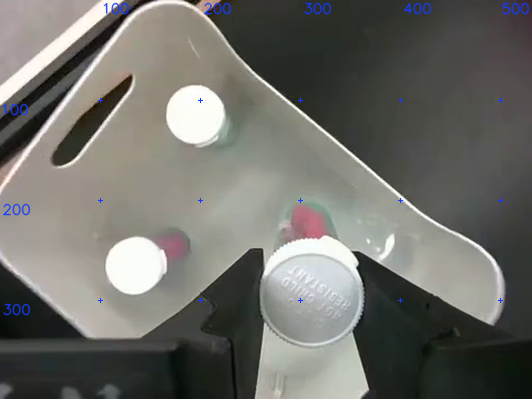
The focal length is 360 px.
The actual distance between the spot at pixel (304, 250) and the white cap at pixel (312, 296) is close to 0.01 m.
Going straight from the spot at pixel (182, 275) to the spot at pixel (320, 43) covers 0.18 m.
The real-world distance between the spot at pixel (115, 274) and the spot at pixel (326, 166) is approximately 0.14 m.
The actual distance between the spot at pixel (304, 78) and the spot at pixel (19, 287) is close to 0.25 m.
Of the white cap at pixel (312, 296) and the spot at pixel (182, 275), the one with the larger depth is the spot at pixel (182, 275).
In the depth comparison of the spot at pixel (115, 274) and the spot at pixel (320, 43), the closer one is the spot at pixel (115, 274).
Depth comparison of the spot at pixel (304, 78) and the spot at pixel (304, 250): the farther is the spot at pixel (304, 78).
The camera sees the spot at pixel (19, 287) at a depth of 0.26 m.
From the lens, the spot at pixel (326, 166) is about 0.23 m away.
